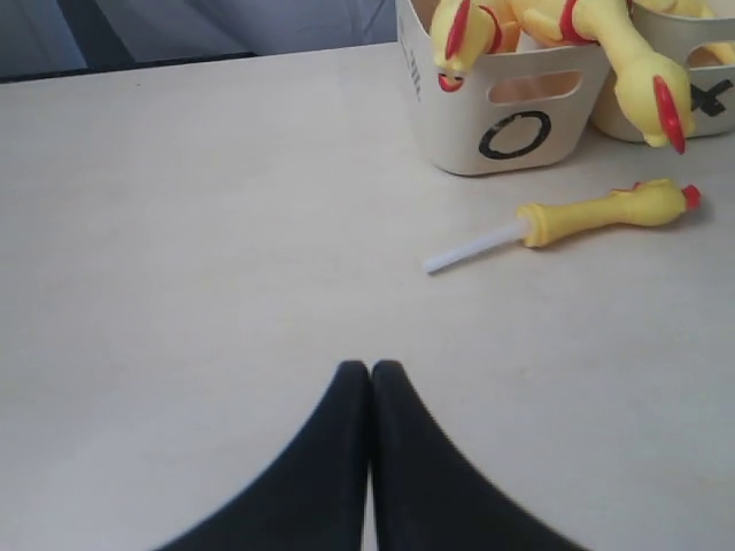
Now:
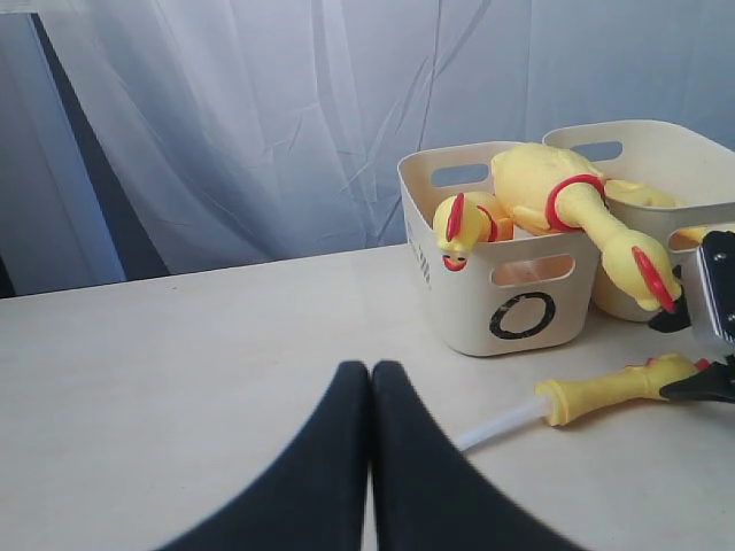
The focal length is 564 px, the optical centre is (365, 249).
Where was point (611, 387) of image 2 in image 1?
[594, 212]
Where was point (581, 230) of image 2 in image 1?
[597, 43]
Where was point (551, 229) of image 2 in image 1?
[564, 40]
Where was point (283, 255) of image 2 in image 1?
[260, 47]
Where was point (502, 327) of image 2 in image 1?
[491, 147]
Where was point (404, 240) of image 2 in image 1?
[394, 38]
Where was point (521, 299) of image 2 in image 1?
[517, 118]
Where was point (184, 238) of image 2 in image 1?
[147, 21]
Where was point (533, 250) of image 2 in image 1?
[538, 65]
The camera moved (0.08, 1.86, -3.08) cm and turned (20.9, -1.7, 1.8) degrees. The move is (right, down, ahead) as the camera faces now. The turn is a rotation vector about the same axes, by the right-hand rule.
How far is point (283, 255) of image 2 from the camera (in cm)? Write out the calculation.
Same point in image 1: (260, 47)
Lens distortion: small
Without the rotation = (260, 47) rotated by (-20.9, 1.7, -1.8) degrees = (280, 264)
Disparity in y = 264 - 255 = 9 px, too small to triangulate
Depth by eye: about 102.5 cm
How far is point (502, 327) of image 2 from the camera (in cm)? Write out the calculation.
Same point in image 1: (491, 147)
Lens distortion: small
Without the rotation = (491, 147) rotated by (-20.9, 1.7, -1.8) degrees = (509, 351)
Disparity in y = 351 - 327 = 24 px
Pixels from centre = 351 - 249 = 102 px
Depth = (focal length * move down - pixels from centre * move ahead) / disparity = (564 * 1.86 - 102 * (-3.08)) / 24 = (1049.04 - (-314.16)) / 24 = 1363.2 / 24 = 56.8 cm
